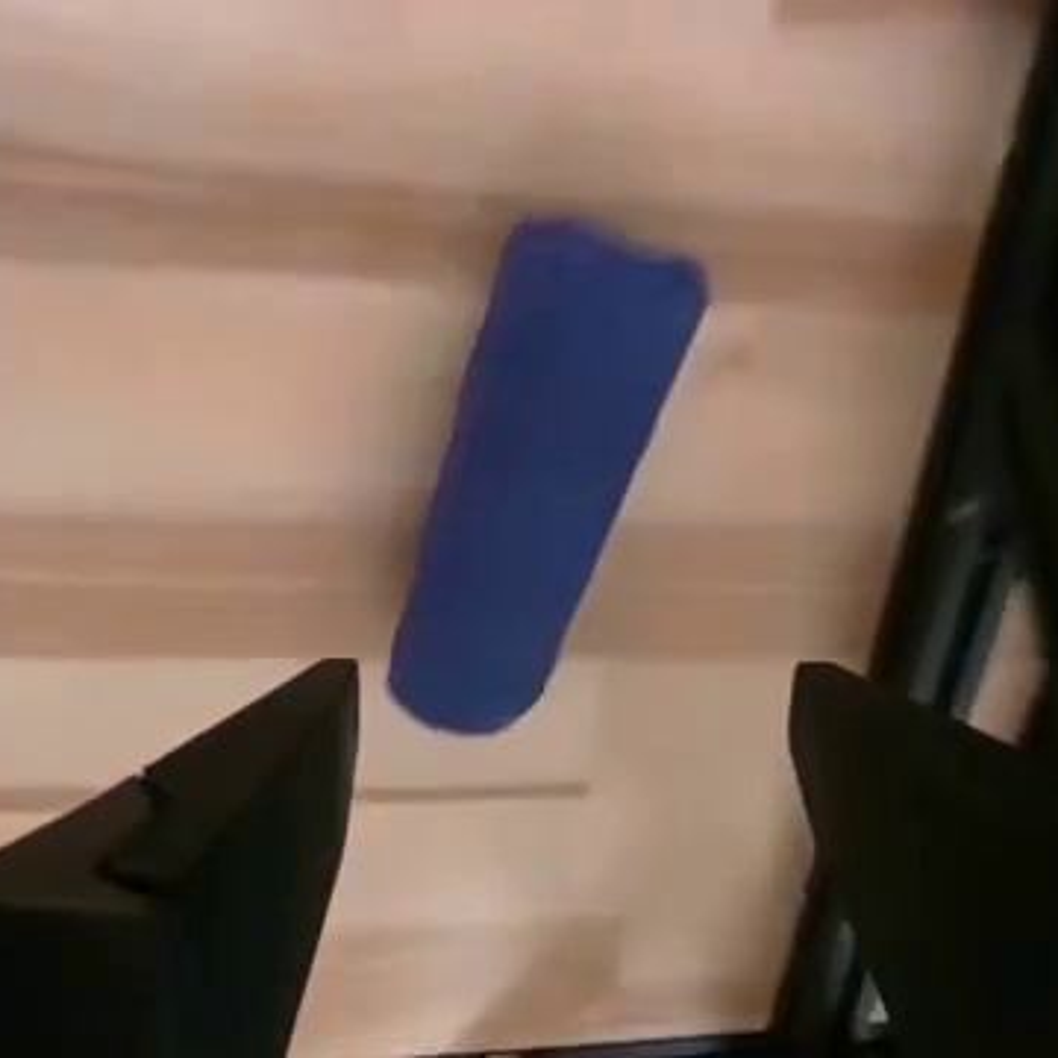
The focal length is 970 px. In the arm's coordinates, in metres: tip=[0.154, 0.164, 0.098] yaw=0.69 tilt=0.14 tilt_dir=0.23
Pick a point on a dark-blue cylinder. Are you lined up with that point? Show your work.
Dark-blue cylinder: at (545, 468)
Going straight down, the gripper lands at: (483, 450)
Error right in the picture ≈ 0.012 m
Error up in the picture ≈ -0.003 m
Picture right, in the arm's axes = (cos(yaw), sin(yaw)) = (cos(0.69), sin(0.69)) = (0.771, 0.637)
Picture up, in the arm's axes = (-sin(yaw), cos(yaw)) = (-0.637, 0.771)
Move = error right × picture right + error up × picture up = 0.012 × (0.771, 0.637) + (-0.003) × (-0.637, 0.771) = (0.011, 0.005) m
New position = tip + move = (0.154, 0.164) + (0.011, 0.005) = (0.165, 0.169) m
Length of the move = √(0.011² + 0.005²) = 0.012 m
Lined up (within 0.02 m)? 0.012 < 0.02, so yes
